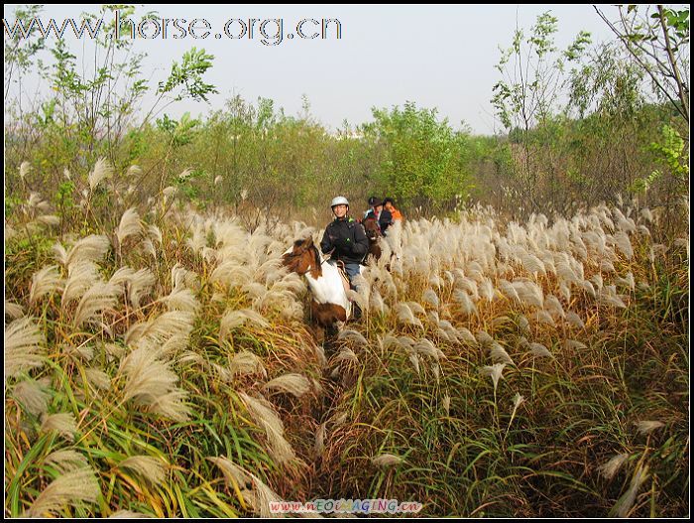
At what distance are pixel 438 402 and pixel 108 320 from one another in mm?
3025

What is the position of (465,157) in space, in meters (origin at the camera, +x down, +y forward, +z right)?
(-6.10, 27.20, 6.95)

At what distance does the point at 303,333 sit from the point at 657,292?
3.93 metres

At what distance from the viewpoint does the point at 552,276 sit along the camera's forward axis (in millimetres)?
5988

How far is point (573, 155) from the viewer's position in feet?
36.6

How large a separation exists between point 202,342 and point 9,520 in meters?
2.24

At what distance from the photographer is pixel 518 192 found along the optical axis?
1084 centimetres

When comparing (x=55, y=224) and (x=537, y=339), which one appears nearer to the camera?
(x=537, y=339)

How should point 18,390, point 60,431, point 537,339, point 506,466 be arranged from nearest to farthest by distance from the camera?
point 18,390, point 60,431, point 506,466, point 537,339

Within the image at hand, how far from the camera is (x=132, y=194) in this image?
6.15 metres

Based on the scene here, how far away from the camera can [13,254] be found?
4.66 metres

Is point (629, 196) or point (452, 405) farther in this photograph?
point (629, 196)

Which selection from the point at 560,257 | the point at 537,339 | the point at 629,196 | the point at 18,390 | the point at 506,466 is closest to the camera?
the point at 18,390

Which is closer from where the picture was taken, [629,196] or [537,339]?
[537,339]

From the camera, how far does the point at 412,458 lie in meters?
3.71

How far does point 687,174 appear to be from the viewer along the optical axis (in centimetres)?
538

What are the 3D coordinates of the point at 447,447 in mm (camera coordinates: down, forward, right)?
(1534, 3840, 833)

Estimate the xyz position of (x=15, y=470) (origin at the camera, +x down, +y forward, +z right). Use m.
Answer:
(1.13, 2.51, -1.80)

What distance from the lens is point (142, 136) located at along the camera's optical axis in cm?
621

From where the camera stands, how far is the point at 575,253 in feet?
20.9

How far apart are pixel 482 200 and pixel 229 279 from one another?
952 inches

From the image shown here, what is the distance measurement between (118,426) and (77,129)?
463 centimetres

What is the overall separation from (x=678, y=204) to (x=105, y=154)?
7389mm
